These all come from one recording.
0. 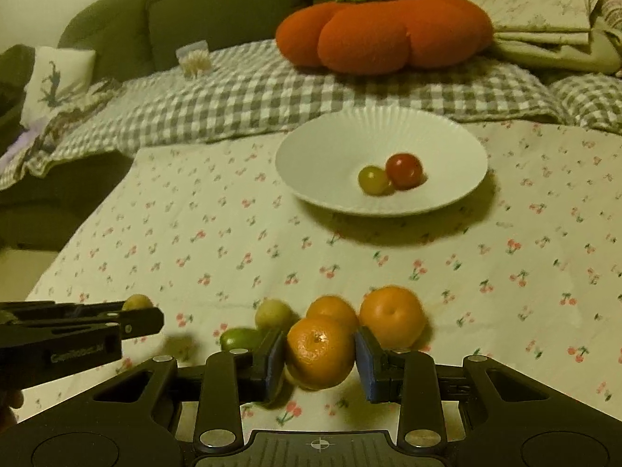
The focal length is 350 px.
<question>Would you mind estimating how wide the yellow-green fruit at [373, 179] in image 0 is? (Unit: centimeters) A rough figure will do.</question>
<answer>3</answer>
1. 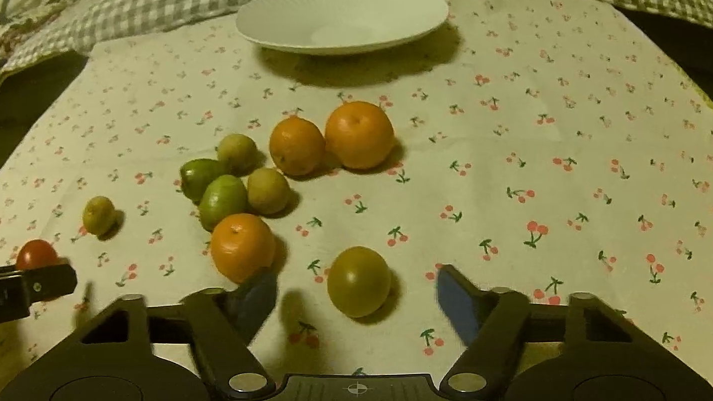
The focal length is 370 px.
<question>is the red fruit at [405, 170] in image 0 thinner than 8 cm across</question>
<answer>Yes.</answer>
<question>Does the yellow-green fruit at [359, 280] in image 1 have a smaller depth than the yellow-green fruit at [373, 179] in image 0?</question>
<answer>Yes.</answer>
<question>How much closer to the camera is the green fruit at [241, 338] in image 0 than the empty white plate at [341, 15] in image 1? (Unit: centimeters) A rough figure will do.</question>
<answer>18</answer>
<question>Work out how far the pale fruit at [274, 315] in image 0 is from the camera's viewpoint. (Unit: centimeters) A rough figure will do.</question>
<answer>23</answer>
